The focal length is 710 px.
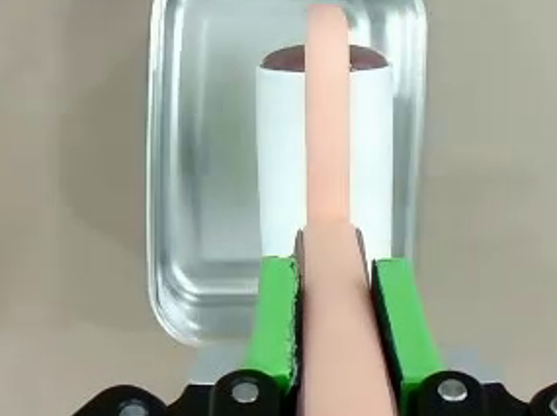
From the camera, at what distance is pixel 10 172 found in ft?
1.165

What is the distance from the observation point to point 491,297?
16.37 inches

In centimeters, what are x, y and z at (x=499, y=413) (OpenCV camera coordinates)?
(3.5, 3.4, 10.9)

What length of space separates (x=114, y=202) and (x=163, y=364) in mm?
95

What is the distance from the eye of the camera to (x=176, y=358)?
389mm

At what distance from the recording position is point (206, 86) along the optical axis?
1.195ft

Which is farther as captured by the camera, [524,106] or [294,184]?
[524,106]

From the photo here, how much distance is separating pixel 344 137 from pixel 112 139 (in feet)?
0.703

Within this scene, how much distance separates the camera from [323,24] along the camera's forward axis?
0.576 ft

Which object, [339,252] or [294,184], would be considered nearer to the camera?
[339,252]

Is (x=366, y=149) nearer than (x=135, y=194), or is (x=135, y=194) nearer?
(x=366, y=149)

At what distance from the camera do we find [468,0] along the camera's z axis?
1.249 ft

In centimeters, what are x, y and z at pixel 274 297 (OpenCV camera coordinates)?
(-0.1, 1.8, 14.1)

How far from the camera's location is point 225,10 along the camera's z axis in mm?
358

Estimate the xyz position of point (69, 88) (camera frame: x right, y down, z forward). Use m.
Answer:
(-0.109, -0.059, 0.353)

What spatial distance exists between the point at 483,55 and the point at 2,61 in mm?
266

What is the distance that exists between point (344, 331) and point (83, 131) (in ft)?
0.854

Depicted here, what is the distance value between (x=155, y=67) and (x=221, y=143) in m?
0.079

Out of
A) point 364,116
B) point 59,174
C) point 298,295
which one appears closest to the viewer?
point 298,295

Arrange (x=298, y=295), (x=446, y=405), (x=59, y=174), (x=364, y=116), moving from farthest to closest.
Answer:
(x=59, y=174) → (x=364, y=116) → (x=298, y=295) → (x=446, y=405)

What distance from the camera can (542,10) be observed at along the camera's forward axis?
0.389 m

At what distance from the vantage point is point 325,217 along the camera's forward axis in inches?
6.73
